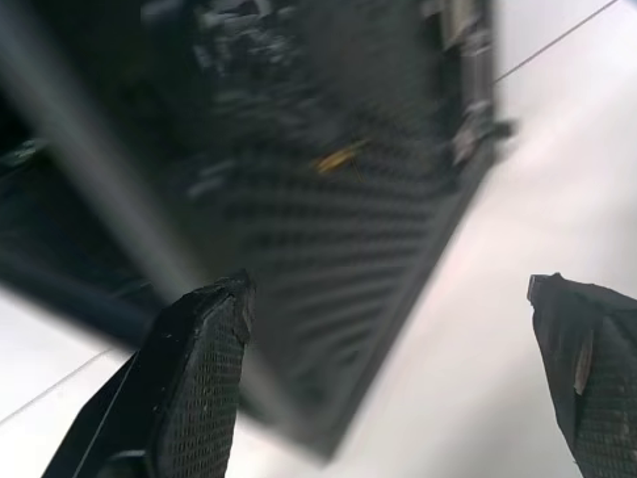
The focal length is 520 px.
Operator: Looking at this photo, what's the depth of the surface at (300, 58)? Measure in inches. A rough figure will do. Leave out the unit.
Robot: 5
Operator: What distance separates the surface at (395, 139) from the camera? Measure in inches. A rough figure will do. Leave out the unit.
Robot: 7
Operator: Please estimate how far the surface at (108, 411) lies from the surface at (222, 100). Measure in inches. A rough figure will do. Leave out the unit.
Robot: 3
Operator: How far does the surface at (222, 100) lie from the point of view of this shot? Measure in inches. A rough figure will do. Leave out the unit.
Robot: 5
Operator: Quick one: the surface at (456, 250) nearer the lens than the surface at (234, 393)?
Robot: nope
